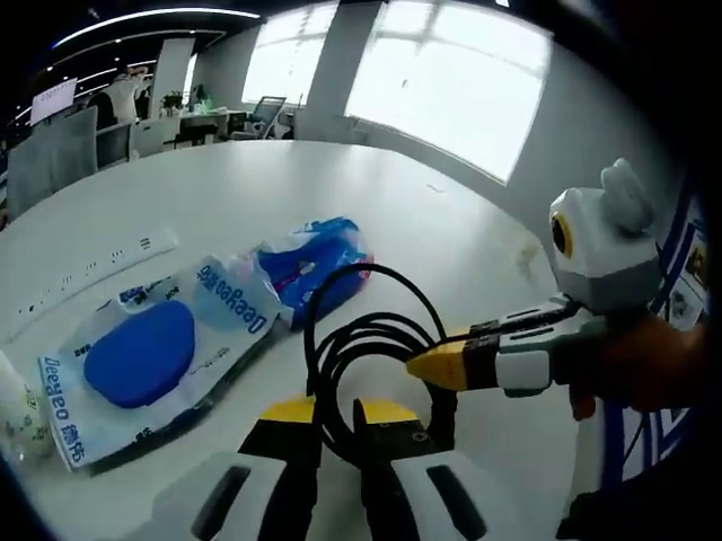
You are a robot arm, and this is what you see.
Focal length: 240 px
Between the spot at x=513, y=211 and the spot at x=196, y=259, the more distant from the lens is the spot at x=513, y=211.
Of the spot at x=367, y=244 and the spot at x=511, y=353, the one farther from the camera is the spot at x=367, y=244.
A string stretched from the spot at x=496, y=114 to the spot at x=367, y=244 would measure 173.5 centimetres.
